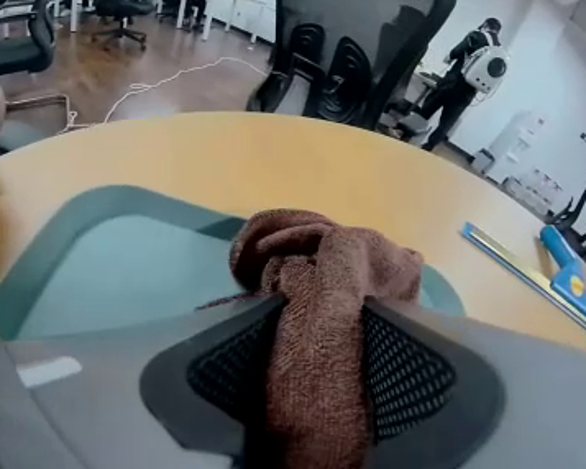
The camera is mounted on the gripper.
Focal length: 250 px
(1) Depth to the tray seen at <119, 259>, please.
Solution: 11.9 cm
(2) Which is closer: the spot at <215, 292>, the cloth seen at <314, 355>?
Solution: the cloth seen at <314, 355>
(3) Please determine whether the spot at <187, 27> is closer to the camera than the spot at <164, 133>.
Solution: nope
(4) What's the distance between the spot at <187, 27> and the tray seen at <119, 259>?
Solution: 481.0 cm
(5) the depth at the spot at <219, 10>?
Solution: 333.5 cm
